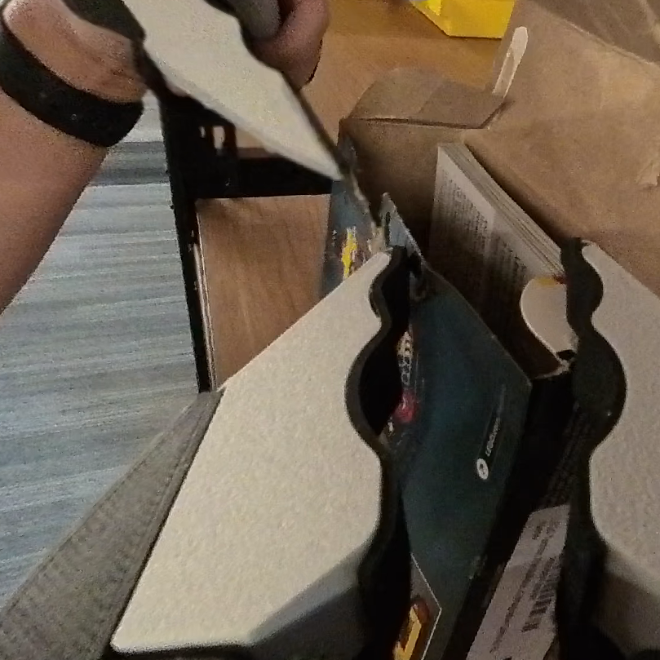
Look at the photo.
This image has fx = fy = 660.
sensor-to-spot at pixel (281, 622) distance = 2.7 inches
sensor-to-dark box near (458, 458) distance = 5.7 inches
sensor-to-wooden shelf near (263, 272) distance = 15.7 inches
sensor-to-spot at pixel (559, 114) distance = 6.4 inches
sensor-to-spot at pixel (73, 173) distance = 12.7 inches
